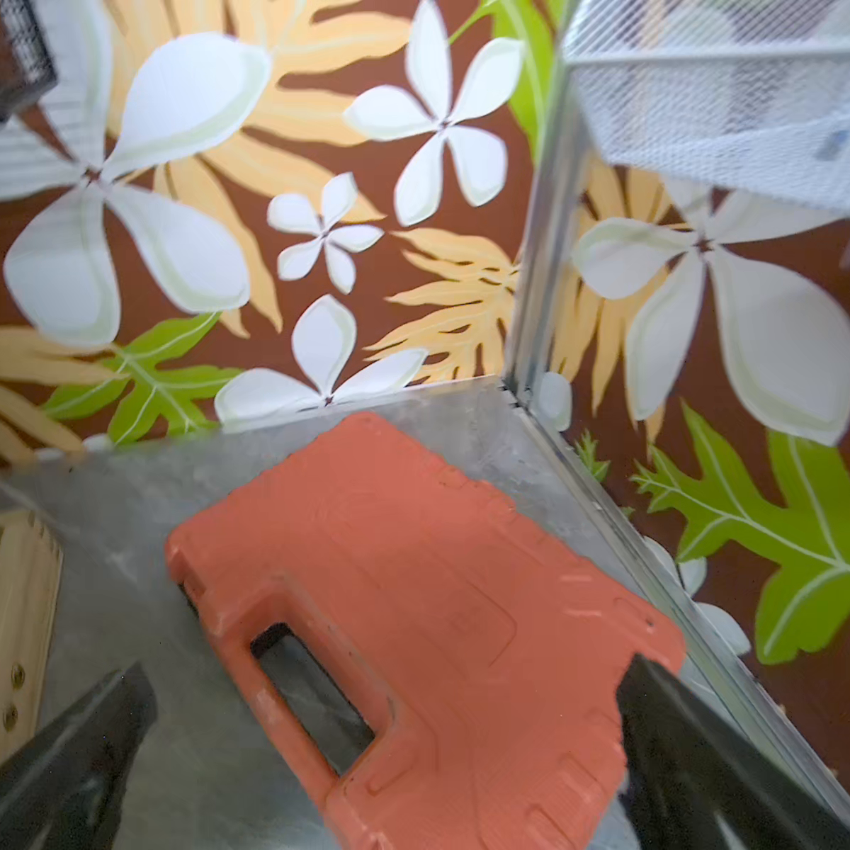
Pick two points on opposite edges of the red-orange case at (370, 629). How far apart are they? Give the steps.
True span ≈ 25.9 cm
Opposite edges: (210, 508), (604, 807)
Span in pixels = √((604 - 210)² + (807 - 508)²) = 495 px
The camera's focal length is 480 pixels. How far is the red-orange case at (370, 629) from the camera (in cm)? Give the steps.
Depth = focal length · true span / span in pixels = 480 · 25.9 / 495 = 25.1 cm
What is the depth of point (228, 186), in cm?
37.7
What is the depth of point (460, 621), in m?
0.263
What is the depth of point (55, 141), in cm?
33.3
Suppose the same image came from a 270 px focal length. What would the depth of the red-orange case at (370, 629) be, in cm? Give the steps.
Depth = focal length · true span / span in pixels = 270 · 25.9 / 495 = 14.1 cm
